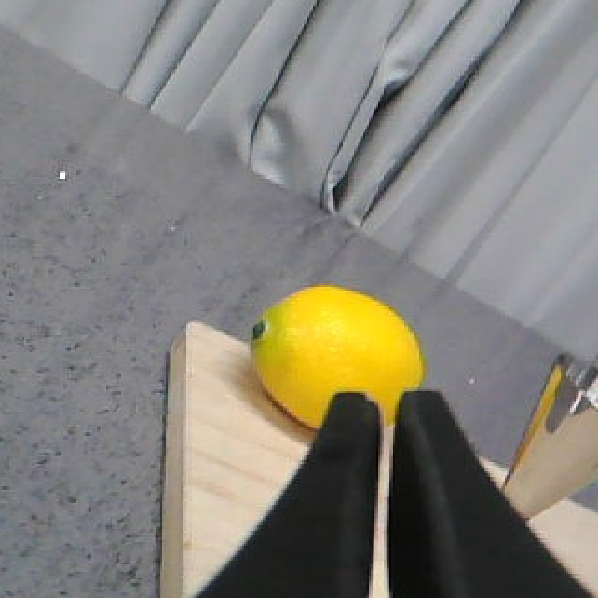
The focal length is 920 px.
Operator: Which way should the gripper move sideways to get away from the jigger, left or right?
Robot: left
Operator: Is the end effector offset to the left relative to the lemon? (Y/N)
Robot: N.
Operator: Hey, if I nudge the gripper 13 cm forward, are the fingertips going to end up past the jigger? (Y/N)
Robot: N.
